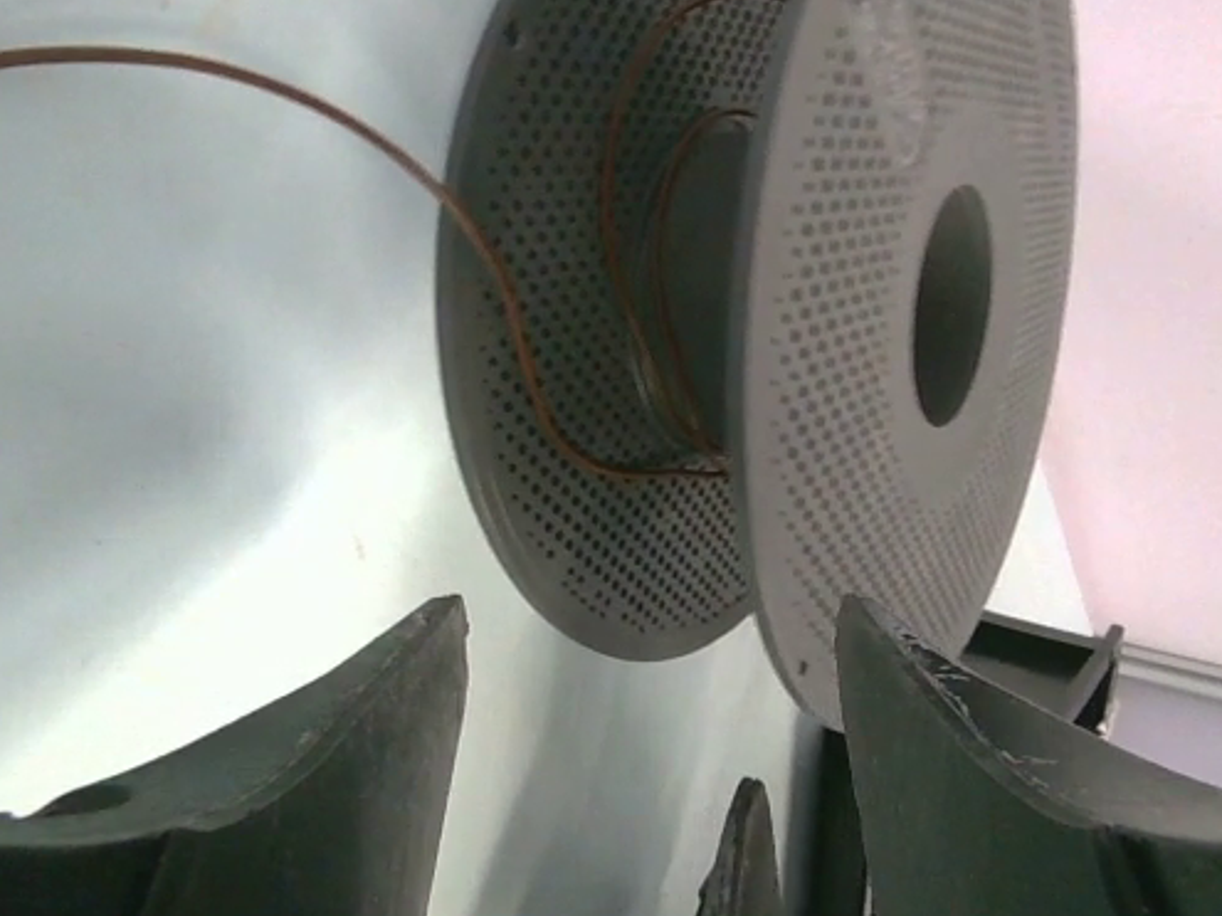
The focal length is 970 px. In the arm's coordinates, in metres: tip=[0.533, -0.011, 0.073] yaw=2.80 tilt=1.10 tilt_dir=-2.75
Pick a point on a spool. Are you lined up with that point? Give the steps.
Spool: at (860, 238)
Where the gripper would land if it went straight down: (402, 560)
Error right in the picture ≈ 0.048 m
Error up in the picture ≈ 0.057 m
Picture right, in the arm's axes = (cos(yaw), sin(yaw)) = (cos(2.80), sin(2.80)) = (-0.942, 0.335)
Picture up, in the arm's axes = (-sin(yaw), cos(yaw)) = (-0.335, -0.942)
Move = error right × picture right + error up × picture up = 0.048 × (-0.942, 0.335) + 0.057 × (-0.335, -0.942) = (-0.064, -0.038) m
Target = tip + move = (0.533, -0.011) + (-0.064, -0.038) = (0.469, -0.049) m
Distance to move = √((-0.064)² + (-0.038)²) = 0.074 m
Lined up (within 0.02 m)? 0.074 ≥ 0.02, so no
